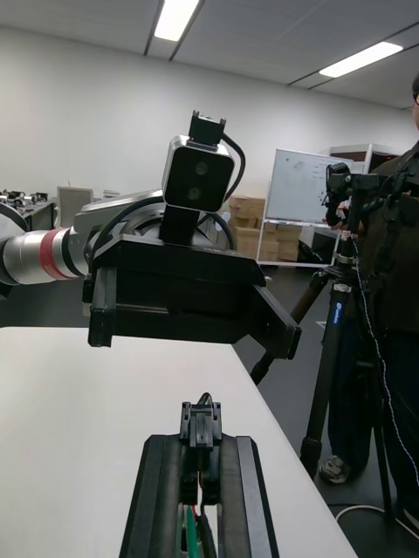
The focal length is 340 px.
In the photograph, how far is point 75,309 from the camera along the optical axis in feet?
10.045

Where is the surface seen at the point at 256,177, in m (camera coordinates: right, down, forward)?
(0.792, -1.577, 5.267)

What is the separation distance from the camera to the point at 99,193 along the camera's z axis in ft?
15.796

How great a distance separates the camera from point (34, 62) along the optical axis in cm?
432.1

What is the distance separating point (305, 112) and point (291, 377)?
173.69 inches

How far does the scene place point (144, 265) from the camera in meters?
0.216

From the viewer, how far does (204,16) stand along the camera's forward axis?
350.6 centimetres

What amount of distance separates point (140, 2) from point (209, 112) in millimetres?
1729

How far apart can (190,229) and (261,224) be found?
504.8cm

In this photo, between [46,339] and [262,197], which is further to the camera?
[262,197]

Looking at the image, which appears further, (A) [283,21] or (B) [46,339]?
(A) [283,21]

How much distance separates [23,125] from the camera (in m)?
4.430

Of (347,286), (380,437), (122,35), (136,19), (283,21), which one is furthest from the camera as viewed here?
(122,35)

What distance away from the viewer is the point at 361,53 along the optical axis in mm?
3847

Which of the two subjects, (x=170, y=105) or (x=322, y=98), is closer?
(x=170, y=105)

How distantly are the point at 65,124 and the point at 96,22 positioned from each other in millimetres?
1253

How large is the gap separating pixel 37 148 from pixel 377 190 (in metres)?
4.788

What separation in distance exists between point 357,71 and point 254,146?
1605mm

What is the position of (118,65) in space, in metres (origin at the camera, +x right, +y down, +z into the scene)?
(-1.151, -2.861, 4.532)

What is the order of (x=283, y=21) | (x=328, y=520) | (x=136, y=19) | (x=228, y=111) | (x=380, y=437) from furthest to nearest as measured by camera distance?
(x=228, y=111) → (x=136, y=19) → (x=283, y=21) → (x=380, y=437) → (x=328, y=520)

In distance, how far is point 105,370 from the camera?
88.5 centimetres

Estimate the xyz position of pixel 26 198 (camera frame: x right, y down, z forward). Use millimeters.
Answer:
(-2210, -1015, 4233)

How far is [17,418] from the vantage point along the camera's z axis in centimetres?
68.1
